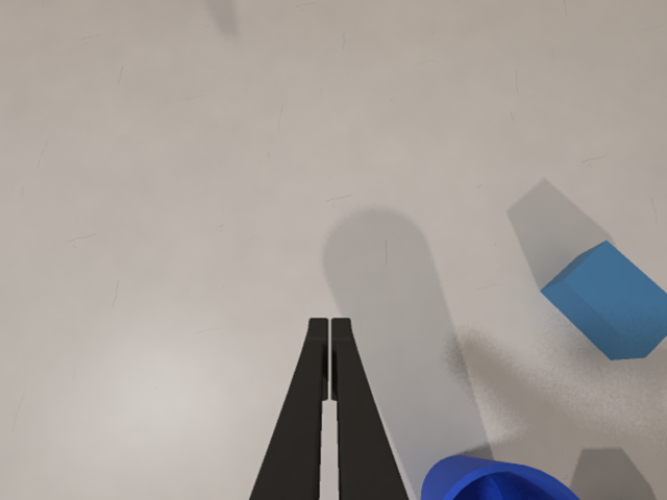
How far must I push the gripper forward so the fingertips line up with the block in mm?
102 mm more.
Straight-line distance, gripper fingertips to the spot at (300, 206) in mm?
About 178 mm straight-line.
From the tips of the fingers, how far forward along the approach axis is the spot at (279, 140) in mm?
Still 206 mm.
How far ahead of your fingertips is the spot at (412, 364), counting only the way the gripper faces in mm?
I'd say 115 mm.
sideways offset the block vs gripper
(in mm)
It comes to 161 mm right.
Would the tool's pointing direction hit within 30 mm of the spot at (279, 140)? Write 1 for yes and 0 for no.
0
